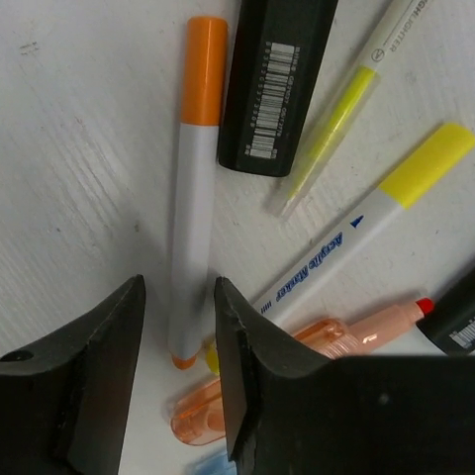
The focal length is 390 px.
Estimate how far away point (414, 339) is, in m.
0.159
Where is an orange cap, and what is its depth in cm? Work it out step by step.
Location: (207, 37)
Opposite edges: (185, 69), (224, 72)
Size in the image = √((224 − 185)² + (72 − 69)²) = 39 px
Physical size ≈ 1.2 cm
Distance from the camera = focal length × physical size / size in the image = 390 × 1.2 / 39 = 12.0 cm
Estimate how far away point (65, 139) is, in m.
0.130
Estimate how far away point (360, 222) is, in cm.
13.3
